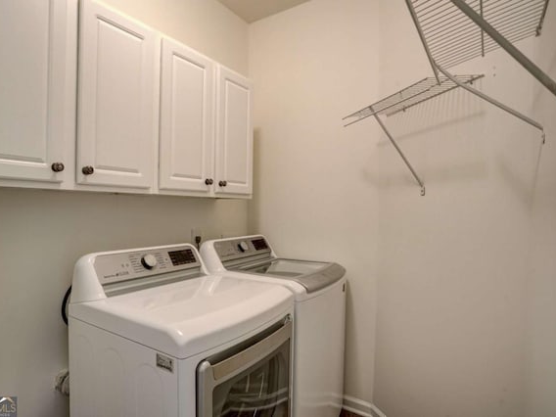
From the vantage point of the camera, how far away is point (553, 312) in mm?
1127

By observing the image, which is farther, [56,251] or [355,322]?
[355,322]

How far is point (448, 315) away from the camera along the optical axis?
153cm

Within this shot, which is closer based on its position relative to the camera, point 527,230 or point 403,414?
point 527,230

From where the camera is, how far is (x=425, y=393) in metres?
1.61

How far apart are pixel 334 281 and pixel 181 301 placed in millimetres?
888

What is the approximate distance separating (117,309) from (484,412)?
1628 millimetres

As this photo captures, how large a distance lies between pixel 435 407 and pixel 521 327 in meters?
0.62

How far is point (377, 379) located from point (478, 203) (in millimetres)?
1205

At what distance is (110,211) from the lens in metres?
1.57

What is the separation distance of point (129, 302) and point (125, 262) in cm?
27

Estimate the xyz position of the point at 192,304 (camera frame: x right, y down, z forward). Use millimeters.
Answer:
(-313, 351, 1105)

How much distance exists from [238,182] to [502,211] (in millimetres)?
1385

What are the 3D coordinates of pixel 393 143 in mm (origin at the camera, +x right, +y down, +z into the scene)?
(640, -364, 1732)

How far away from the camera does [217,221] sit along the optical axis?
2.26 meters

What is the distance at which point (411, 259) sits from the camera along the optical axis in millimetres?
1687

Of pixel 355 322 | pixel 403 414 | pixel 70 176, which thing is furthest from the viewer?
pixel 355 322

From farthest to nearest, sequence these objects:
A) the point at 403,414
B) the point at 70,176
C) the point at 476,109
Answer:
the point at 403,414, the point at 476,109, the point at 70,176

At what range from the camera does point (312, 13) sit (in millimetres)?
2213

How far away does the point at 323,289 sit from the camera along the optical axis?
62.7 inches

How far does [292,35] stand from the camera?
2.31m

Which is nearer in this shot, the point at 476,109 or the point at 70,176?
the point at 70,176

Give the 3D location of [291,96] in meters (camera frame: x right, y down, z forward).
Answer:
(0.10, -0.84, 2.31)
